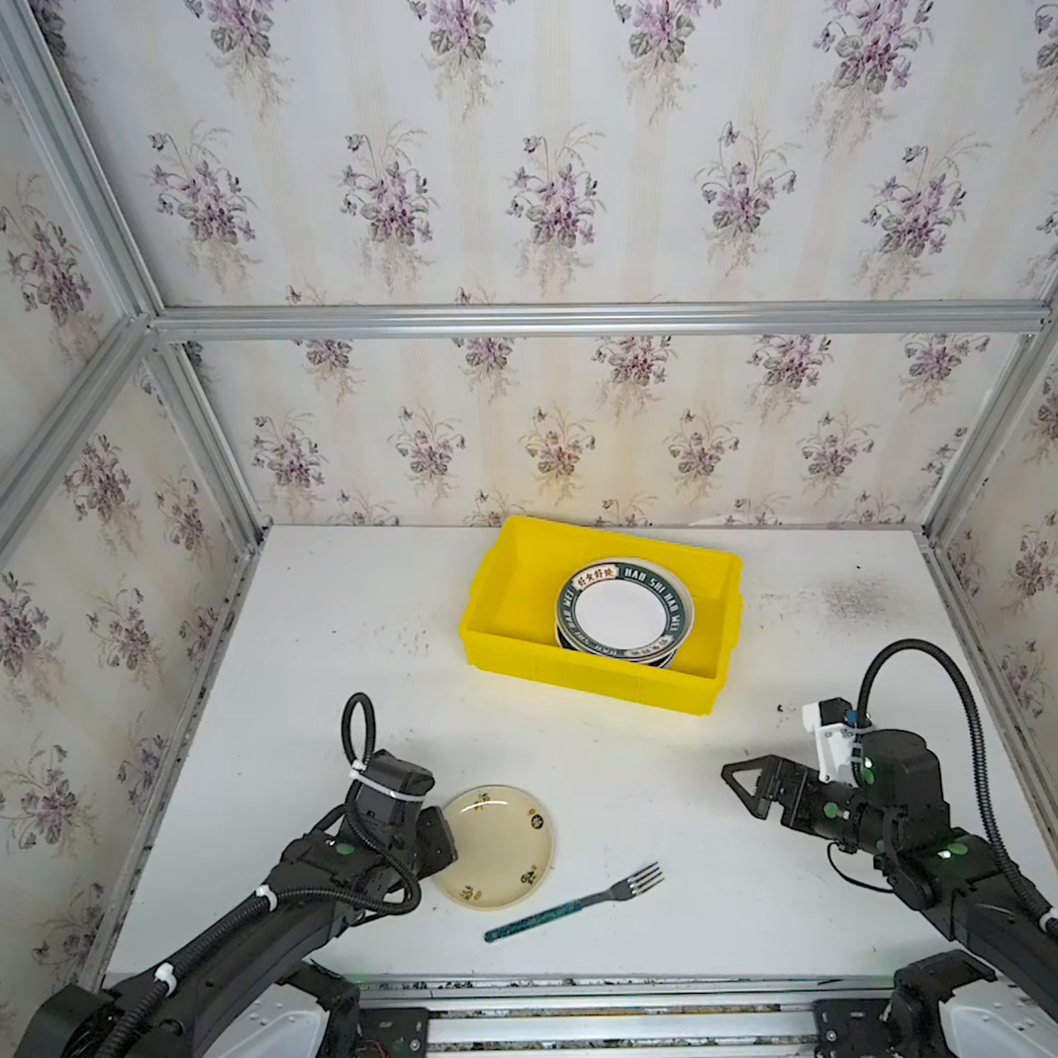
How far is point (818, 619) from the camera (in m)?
1.129
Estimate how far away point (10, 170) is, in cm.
75.2
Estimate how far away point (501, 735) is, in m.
0.981
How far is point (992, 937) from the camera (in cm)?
55.9
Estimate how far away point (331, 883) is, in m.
0.584
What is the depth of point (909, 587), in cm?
118.3
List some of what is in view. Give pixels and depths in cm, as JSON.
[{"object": "green text-rimmed white plate", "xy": [641, 612], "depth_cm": 105.1}, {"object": "yellow plastic bin", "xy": [508, 625], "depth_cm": 111.9}]
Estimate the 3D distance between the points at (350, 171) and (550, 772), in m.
0.798
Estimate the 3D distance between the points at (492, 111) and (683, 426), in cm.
50.9
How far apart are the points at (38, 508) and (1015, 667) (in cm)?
128.2
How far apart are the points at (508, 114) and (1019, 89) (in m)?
0.582
